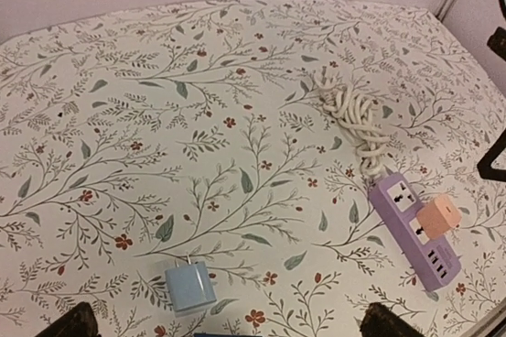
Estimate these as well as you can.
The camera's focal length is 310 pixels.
If this photo were printed on thin paper and viewed from the back against a light, which side would the pink plug be on, right or left?
left
Right or left: which direction should I push the pink plug to widen its gap from the photo's centre line?
right
In image pixel coordinates, with x growing rightward, does the light blue cube adapter have a larger x value than the purple power strip?
no
In pixel coordinates where y counts downward from the top row, which of the light blue cube adapter or the pink plug has the smaller y value?
the pink plug
If the purple power strip swapped spots with whatever lies at the centre of the frame, would the purple power strip head left or right?
left
